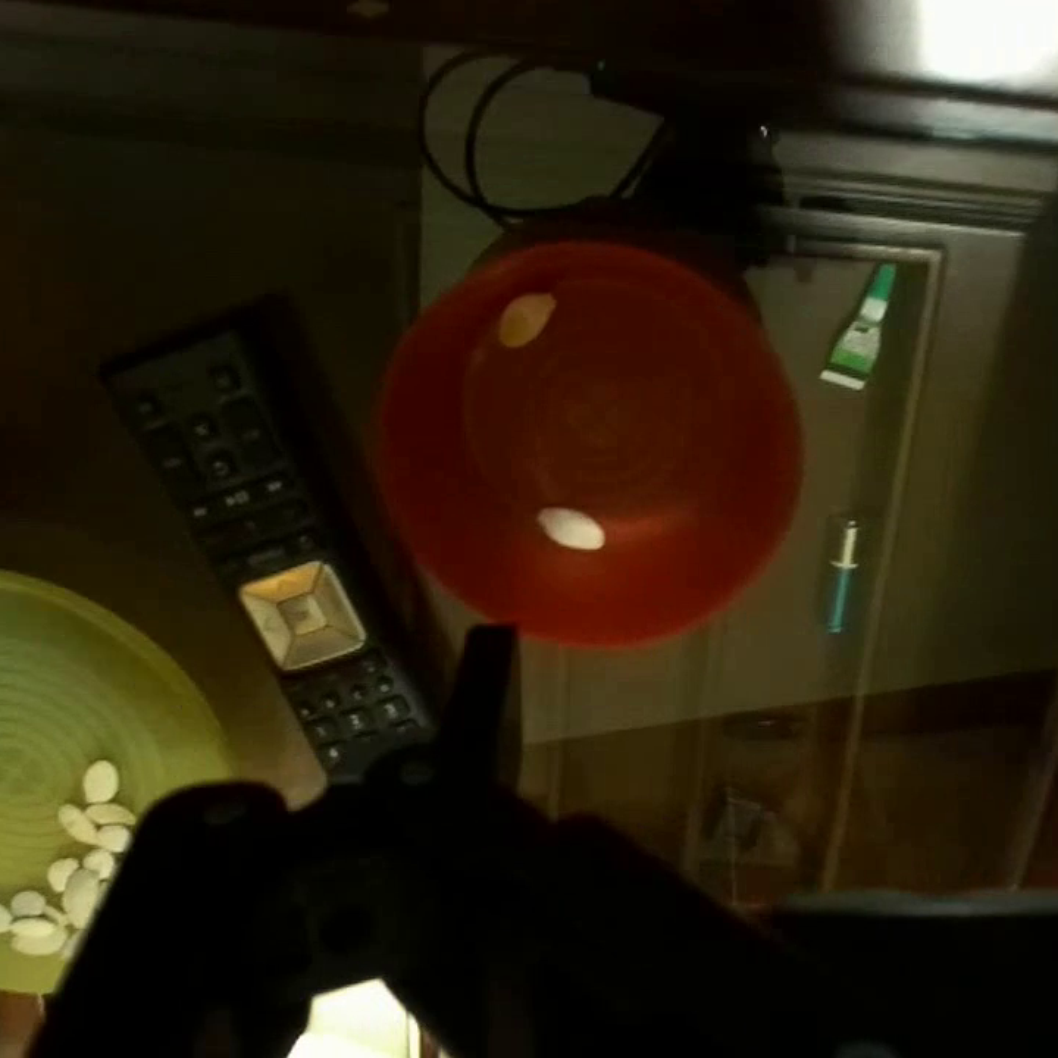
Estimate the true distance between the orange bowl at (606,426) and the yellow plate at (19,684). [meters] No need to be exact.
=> 0.24 m
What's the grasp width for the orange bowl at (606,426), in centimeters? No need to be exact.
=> 12 cm
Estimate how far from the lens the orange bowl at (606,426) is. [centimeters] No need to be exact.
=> 34 cm
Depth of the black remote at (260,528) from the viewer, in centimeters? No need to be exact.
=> 34 cm
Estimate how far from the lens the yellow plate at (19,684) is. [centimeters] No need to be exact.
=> 39 cm
